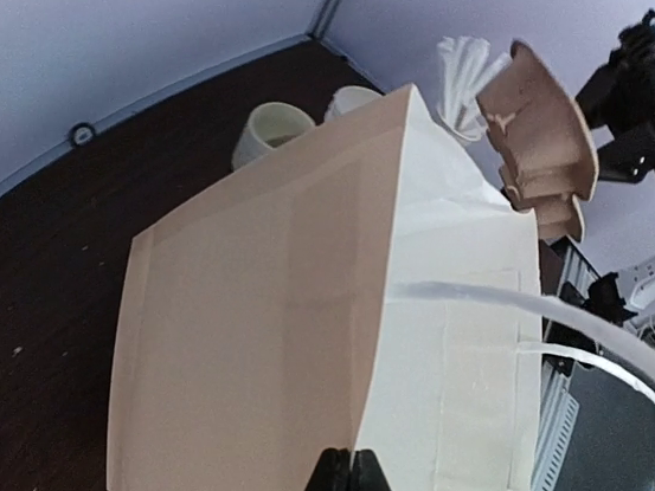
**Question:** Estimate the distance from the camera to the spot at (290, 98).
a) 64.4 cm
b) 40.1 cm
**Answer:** a

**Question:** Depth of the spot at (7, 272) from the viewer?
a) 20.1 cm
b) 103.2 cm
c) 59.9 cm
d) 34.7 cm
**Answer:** d

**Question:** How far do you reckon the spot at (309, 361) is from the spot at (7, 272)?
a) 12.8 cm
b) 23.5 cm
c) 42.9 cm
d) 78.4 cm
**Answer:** c

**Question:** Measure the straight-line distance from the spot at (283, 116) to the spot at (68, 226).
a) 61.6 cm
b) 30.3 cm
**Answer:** b

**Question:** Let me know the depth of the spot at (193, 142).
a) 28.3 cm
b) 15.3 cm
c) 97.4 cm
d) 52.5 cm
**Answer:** d

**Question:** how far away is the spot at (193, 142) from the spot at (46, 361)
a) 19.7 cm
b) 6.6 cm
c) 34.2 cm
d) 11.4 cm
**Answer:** c

